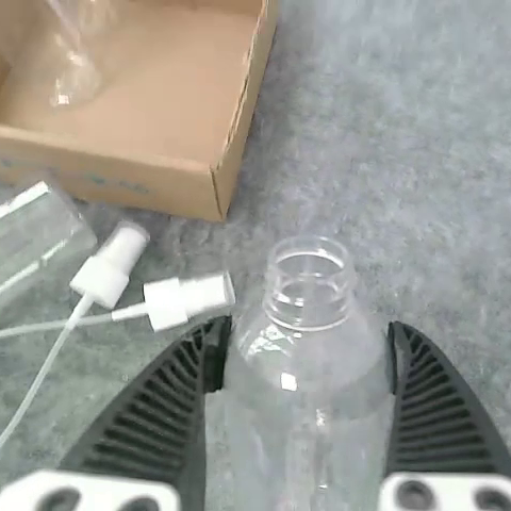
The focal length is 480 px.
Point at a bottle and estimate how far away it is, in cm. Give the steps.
Location: (307, 378)
Opposite edges: (225, 373), (390, 373)
Size in pixels = 390 − 225 = 165 px
True size ≈ 4.1 cm
Depth = focal length × true size ÷ size in pixels = 480 × 4.1 ÷ 165 = 11.9 cm
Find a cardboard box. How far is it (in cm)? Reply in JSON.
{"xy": [155, 144], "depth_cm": 29.3}
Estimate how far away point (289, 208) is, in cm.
28.0
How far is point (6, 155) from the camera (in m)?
0.230
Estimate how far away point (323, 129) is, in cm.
30.6
